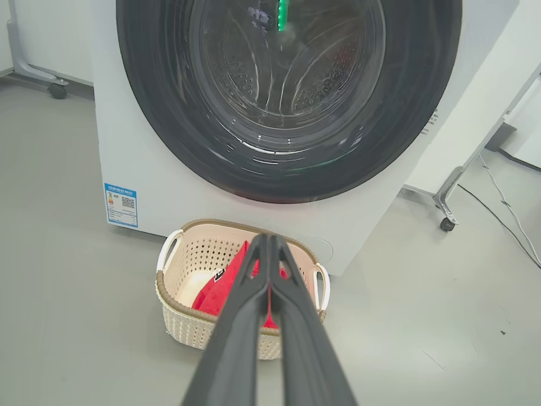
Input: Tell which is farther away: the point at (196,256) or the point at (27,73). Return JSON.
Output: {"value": "point at (27,73)"}
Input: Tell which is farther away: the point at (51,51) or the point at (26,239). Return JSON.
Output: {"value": "point at (51,51)"}
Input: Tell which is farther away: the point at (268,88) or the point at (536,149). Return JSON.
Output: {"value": "point at (536,149)"}
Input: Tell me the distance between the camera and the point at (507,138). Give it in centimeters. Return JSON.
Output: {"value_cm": 284.8}
